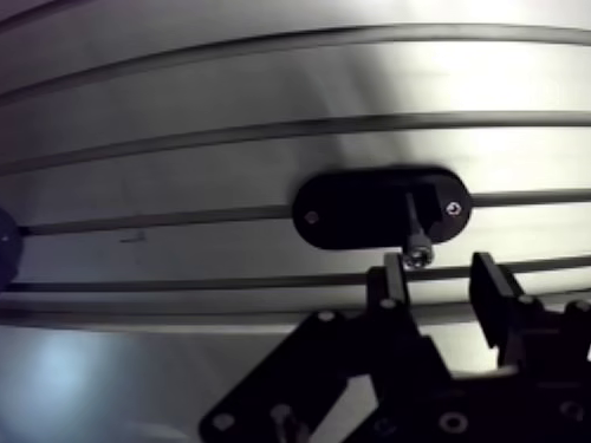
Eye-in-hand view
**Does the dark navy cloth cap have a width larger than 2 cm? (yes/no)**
No dark navy cloth cap visible.

**Camera-to-small metal bolt located at (415, 233) range in cm? Just the number.**
23.1

**Where in the image can you see a black oval holder?**
(343, 213)

**Can you see the slotted aluminium table? (yes/no)**
Yes.

